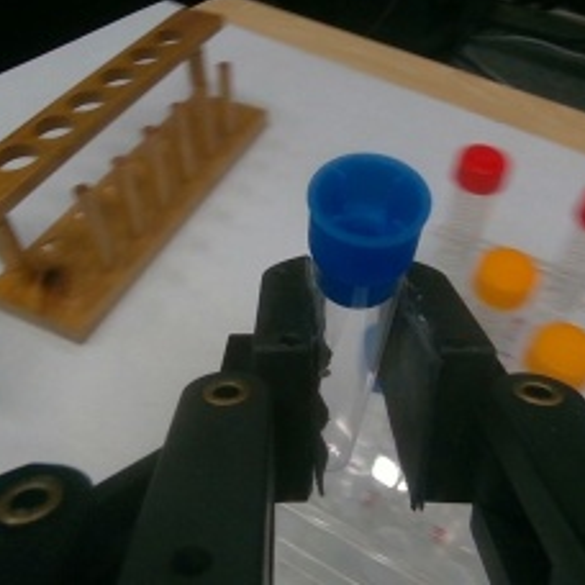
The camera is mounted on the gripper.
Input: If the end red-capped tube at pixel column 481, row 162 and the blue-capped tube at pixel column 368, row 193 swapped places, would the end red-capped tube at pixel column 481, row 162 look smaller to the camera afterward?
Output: No
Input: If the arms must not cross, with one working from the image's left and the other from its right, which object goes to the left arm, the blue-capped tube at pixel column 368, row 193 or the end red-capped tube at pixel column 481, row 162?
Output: The blue-capped tube
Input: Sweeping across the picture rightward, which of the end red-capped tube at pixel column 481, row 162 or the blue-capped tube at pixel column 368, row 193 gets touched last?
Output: The end red-capped tube
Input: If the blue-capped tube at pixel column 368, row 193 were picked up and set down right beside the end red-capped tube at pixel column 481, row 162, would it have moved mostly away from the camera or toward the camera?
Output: Away from the camera
